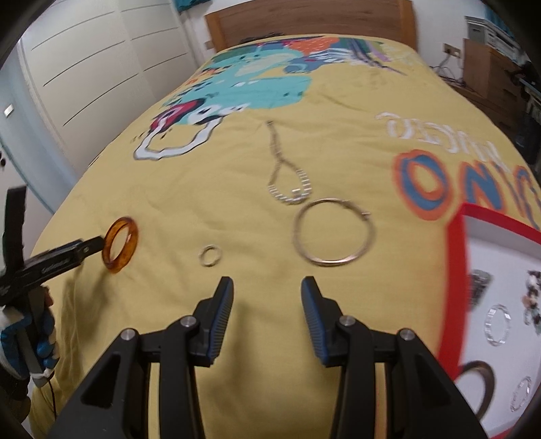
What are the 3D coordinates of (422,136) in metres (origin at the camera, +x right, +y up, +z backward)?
(0.231, 0.130, -0.236)

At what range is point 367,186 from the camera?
0.192 m

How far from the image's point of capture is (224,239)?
188 millimetres

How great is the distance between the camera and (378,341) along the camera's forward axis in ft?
0.207

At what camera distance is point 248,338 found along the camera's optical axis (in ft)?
0.425

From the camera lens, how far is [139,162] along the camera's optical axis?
1.158ft

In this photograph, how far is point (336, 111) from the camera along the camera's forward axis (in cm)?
31.6

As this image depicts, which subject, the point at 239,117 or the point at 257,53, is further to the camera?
the point at 257,53

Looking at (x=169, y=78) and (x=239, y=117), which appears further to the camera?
(x=169, y=78)

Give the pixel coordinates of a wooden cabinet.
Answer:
[486,69]

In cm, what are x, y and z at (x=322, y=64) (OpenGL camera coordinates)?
(19.6, 58.4, -60.2)

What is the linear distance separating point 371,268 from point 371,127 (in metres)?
0.228

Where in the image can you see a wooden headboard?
[311,19]

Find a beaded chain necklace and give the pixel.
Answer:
(288, 175)

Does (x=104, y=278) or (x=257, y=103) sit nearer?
(x=104, y=278)

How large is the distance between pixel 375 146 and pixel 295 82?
364 mm

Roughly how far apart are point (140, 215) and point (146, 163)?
155 mm

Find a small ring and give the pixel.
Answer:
[209,254]

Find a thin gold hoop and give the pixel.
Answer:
(335, 236)

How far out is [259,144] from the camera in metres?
0.275

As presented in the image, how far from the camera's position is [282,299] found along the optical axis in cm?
14.3

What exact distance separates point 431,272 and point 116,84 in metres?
1.531

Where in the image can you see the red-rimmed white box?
[454,256]
